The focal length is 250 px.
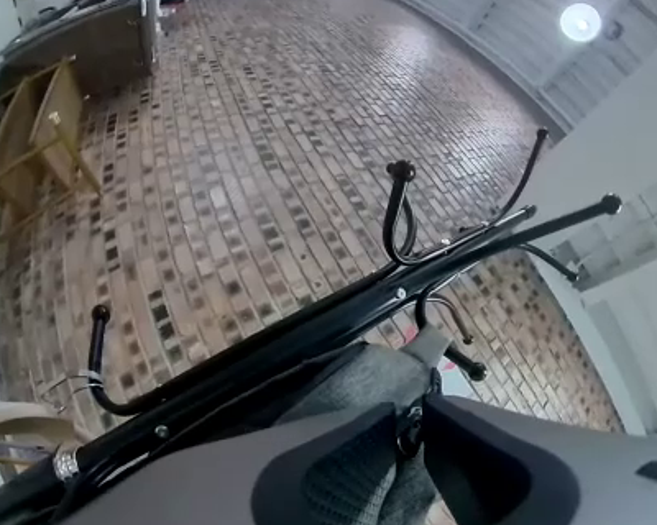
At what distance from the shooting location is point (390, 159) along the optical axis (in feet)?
3.73

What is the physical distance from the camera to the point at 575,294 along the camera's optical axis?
95.0 centimetres

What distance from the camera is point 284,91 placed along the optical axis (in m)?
1.27

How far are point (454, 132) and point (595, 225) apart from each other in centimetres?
108.2

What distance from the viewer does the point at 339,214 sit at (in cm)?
95.3

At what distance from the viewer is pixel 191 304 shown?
2.442 feet

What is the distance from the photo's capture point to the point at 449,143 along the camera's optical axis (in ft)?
4.32

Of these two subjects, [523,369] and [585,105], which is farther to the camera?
[585,105]

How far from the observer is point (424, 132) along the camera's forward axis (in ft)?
4.31

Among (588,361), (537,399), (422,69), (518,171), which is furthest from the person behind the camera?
(422,69)

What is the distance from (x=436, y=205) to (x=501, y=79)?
319.8 centimetres

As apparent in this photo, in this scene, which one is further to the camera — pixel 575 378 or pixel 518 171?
pixel 518 171

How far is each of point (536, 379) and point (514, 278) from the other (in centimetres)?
48.8

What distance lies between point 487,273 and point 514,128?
1.83 meters

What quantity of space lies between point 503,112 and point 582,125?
1.64 metres

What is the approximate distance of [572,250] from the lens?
1040 millimetres

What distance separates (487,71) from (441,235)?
3199 mm

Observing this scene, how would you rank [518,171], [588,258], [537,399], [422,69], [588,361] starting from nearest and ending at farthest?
[537,399], [588,361], [588,258], [518,171], [422,69]

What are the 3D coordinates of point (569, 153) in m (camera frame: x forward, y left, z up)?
(0.706, -1.000, 0.522)

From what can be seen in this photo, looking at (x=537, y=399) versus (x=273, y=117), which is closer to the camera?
(x=537, y=399)

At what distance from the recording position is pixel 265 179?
0.97 meters

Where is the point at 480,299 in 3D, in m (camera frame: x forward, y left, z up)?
(0.865, -0.608, -0.148)

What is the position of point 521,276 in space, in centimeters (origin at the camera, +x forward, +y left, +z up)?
(94.8, -91.6, -5.7)
